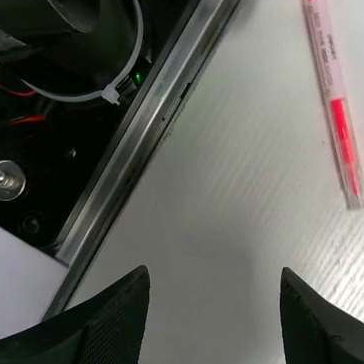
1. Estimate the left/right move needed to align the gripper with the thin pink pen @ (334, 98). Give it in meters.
Roughly 0.056 m right.
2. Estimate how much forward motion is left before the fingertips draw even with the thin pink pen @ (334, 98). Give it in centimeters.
8.6 cm along the approach axis.
